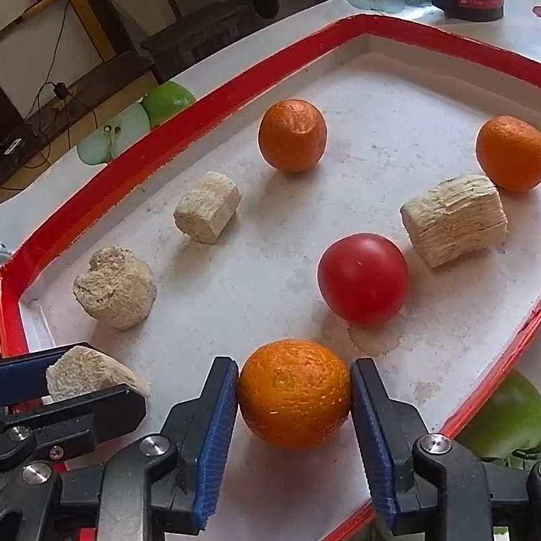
* **range to the red tomato at column 362, row 273 (centimetres):** 13
* **the red tomato at column 362, row 273 real width (centimetres):** 3
* **depth reading for the orange at column 292, row 392 (centimetres):** 11
